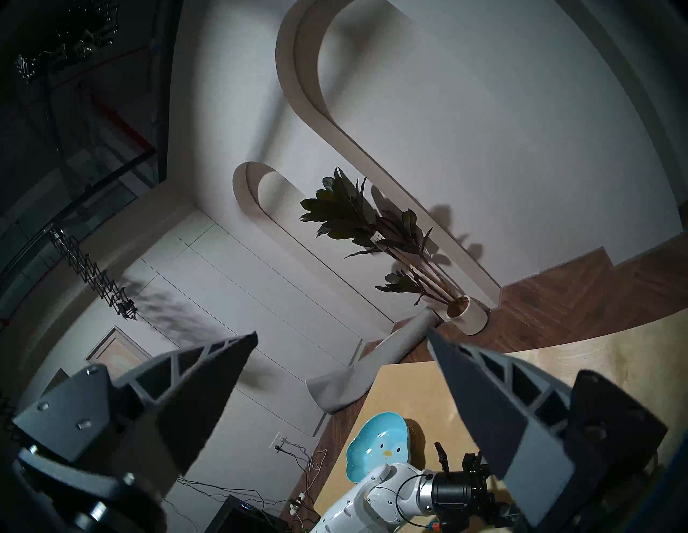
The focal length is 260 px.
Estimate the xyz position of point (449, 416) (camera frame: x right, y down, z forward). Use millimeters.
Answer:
(295, 403, 664)

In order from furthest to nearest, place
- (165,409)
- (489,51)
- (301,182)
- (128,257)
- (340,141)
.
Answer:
(128,257) > (301,182) > (340,141) > (489,51) > (165,409)

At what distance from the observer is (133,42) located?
95.43 inches

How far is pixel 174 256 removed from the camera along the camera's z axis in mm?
2451

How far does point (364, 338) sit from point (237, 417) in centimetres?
160.3

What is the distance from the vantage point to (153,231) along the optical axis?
242.5 cm

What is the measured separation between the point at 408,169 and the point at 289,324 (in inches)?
76.79

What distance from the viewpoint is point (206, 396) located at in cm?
7.9

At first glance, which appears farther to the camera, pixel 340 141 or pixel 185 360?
pixel 340 141

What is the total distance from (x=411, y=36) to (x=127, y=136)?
12.637 ft

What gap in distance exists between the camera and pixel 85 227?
358.3 cm

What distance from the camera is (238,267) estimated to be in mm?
2735

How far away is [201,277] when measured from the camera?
2.51m

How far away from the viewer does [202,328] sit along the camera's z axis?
234.3 cm

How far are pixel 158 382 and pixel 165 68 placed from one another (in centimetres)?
255.0

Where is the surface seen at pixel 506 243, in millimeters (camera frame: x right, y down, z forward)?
(1106, -159, 1656)

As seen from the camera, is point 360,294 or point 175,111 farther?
point 360,294

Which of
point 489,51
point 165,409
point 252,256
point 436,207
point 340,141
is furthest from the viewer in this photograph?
point 252,256

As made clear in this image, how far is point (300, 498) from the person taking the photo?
1.96 meters

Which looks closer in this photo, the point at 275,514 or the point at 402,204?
the point at 402,204

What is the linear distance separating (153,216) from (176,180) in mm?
451

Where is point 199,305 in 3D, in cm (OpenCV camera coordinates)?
(-134.2, 36.1, 240.3)

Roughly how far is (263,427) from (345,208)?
2.10 meters
